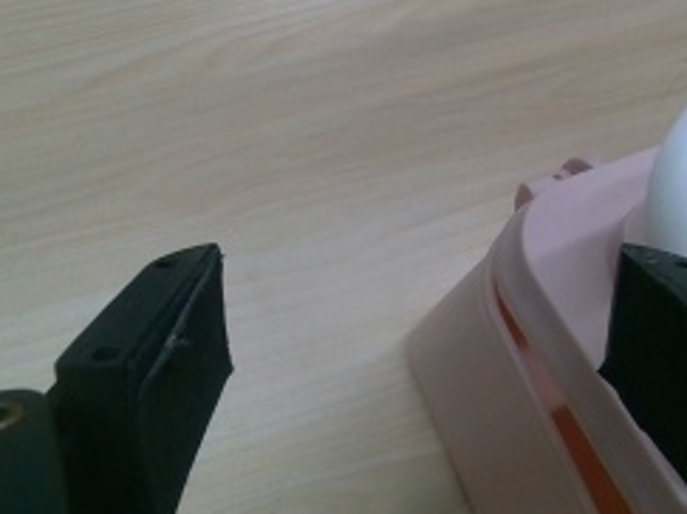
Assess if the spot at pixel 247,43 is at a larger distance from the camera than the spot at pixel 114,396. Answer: yes
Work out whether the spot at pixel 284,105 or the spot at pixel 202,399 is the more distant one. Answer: the spot at pixel 284,105
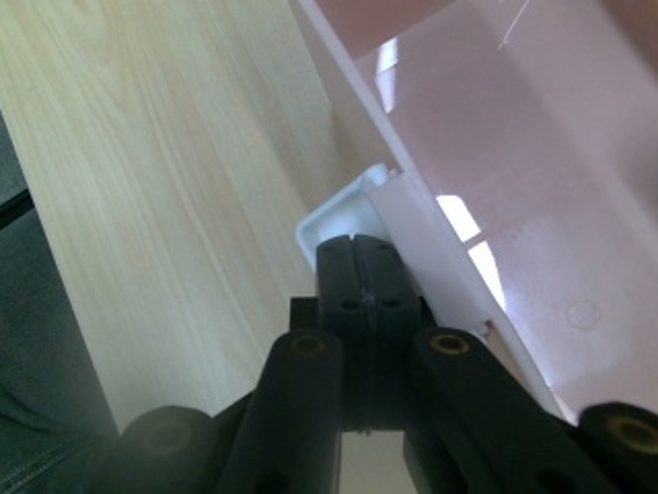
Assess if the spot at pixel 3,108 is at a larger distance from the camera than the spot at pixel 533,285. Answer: yes
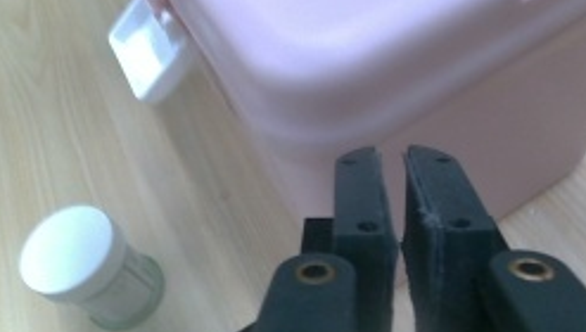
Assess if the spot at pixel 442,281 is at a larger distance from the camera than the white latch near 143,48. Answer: no
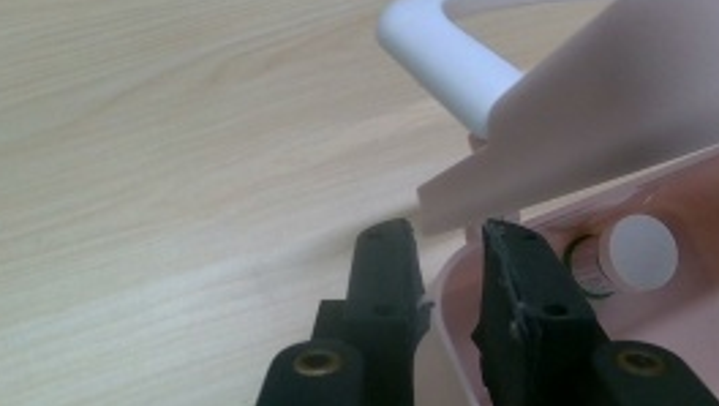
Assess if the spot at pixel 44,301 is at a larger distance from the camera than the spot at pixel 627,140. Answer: yes
